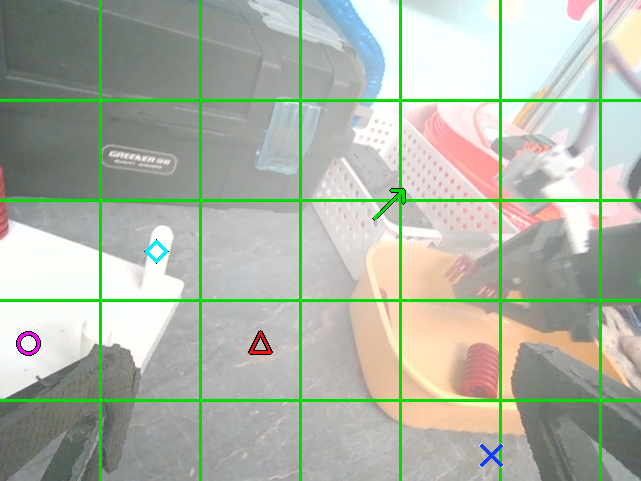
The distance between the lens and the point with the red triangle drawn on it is 313 millimeters.
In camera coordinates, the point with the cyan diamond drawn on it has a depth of 264 millimeters.
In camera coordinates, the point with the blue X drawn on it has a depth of 309 millimeters.
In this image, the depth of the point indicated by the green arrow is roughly 562 millimeters.
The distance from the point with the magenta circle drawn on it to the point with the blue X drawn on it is 337 millimeters.
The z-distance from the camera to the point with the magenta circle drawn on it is 233 millimeters.
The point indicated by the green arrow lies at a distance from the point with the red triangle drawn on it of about 336 millimeters.
